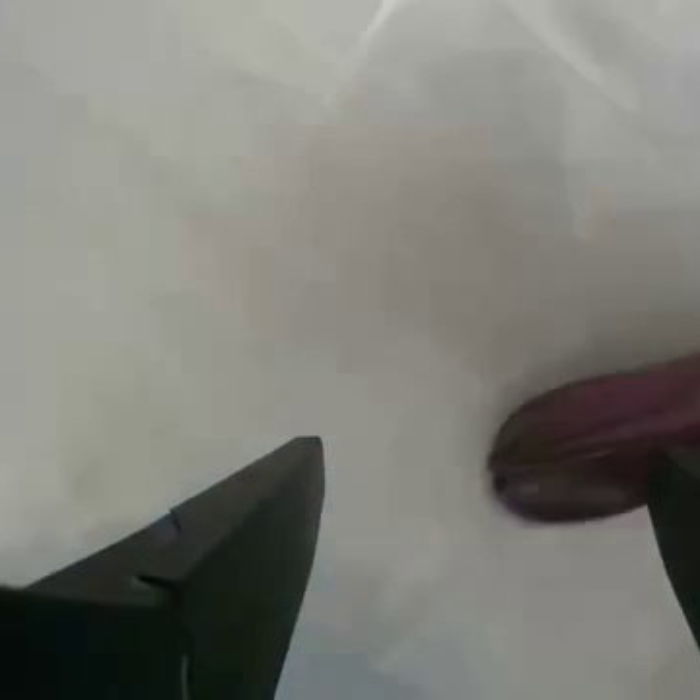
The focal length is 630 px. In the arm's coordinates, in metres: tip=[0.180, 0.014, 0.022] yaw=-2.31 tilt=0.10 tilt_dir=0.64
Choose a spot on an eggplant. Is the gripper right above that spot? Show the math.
Eggplant: pixel (634, 430)
Going straight down, the gripper lands at: (494, 392)
Gap right in the image ≈ 0.028 m
Gap up in the image ≈ -0.003 m
Image right, in the arm's axes = (cos(yaw), sin(yaw)) = (cos(-2.31), sin(-2.31)) = (-0.674, -0.739)
Image up, in the arm's axes = (-sin(yaw), cos(yaw)) = (0.739, -0.674)
Move = gap right * image right + gap up * image up = 0.028 * (-0.674, -0.739) + (-0.003) * (0.739, -0.674) = (-0.021, -0.019) m
Goal = tip + move = (0.180, 0.014) + (-0.021, -0.019) = (0.159, -0.005) m
Length of the move = sqrt((-0.021)^2 + (-0.019)^2) = 0.028 m
Lined up (within 0.02 m)? 0.028 >= 0.02, so no
